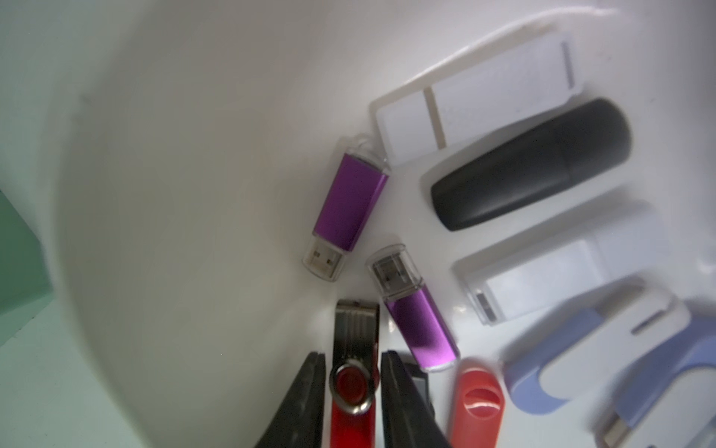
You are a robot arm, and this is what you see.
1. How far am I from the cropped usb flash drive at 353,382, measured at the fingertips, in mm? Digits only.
9
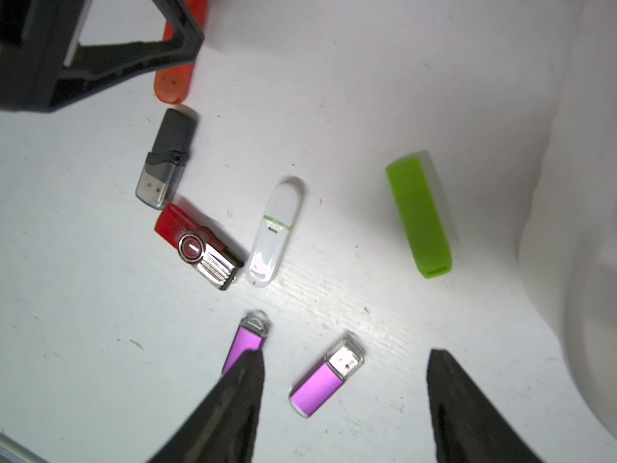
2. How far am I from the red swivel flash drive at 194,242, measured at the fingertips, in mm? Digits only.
109
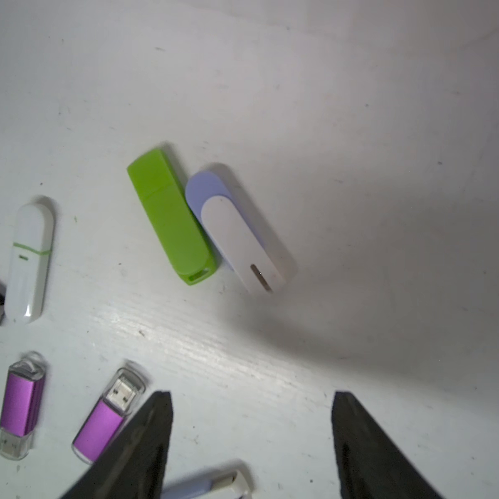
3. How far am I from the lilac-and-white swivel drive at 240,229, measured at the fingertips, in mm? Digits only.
64
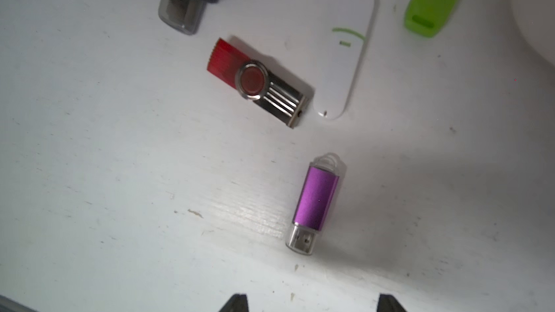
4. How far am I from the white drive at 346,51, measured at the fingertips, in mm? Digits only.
113
